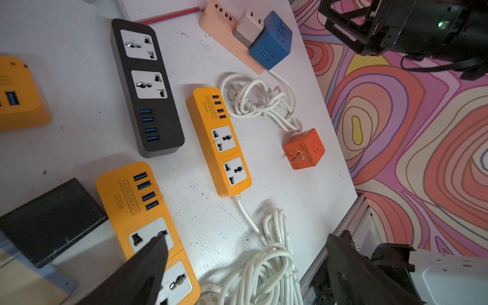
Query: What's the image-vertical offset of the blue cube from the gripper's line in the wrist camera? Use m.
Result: 0.102 m up
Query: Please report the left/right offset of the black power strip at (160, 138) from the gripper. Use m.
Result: 0.101 m left
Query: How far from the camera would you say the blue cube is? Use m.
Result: roughly 0.327 m
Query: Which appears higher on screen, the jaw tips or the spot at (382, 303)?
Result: the jaw tips
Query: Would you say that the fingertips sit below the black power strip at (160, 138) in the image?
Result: yes
